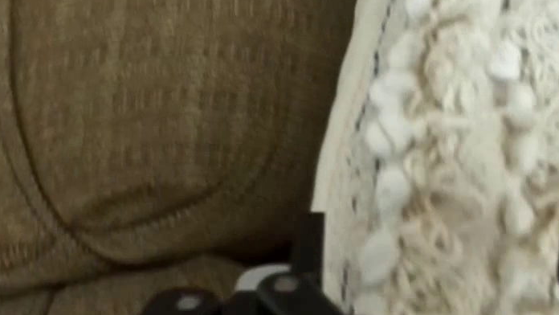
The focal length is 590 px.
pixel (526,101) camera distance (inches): 7.1
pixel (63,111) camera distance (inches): 10.7
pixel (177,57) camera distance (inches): 10.6
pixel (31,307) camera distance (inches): 11.4
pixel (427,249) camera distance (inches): 6.9
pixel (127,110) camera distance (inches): 10.5
